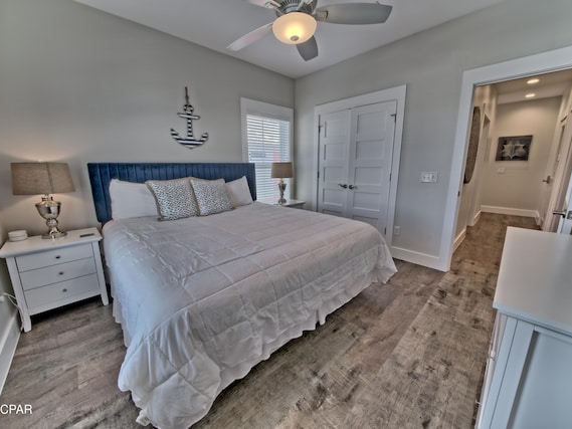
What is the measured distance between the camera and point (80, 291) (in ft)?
6.63

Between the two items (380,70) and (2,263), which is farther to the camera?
(380,70)

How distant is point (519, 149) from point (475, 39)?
4470 millimetres

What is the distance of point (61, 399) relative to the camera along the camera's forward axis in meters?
1.28

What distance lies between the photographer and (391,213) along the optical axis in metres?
3.19

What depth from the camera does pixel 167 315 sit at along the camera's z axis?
0.95m

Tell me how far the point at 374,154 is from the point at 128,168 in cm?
304

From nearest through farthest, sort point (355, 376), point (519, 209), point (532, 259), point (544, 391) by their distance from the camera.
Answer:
point (544, 391) < point (532, 259) < point (355, 376) < point (519, 209)

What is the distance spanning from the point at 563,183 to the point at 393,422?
10.4ft

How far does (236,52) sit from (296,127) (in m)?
1.51

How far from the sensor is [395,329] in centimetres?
186

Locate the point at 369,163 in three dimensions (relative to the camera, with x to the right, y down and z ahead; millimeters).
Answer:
(1171, -723, 3296)

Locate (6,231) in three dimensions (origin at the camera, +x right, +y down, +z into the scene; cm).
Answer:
(-244, 15, 198)

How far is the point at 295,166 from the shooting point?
4.35 m

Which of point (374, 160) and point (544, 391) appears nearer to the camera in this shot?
point (544, 391)

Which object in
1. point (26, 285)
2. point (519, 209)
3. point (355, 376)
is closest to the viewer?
point (355, 376)

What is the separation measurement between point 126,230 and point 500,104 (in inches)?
299

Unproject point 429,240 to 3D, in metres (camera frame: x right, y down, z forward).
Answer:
(1.78, 0.32, 2.92)

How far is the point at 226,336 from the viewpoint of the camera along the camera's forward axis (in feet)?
3.60

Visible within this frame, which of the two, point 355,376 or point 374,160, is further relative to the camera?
point 374,160

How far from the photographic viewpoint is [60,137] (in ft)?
6.98

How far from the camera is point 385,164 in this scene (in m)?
3.15

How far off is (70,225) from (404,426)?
10.1 feet
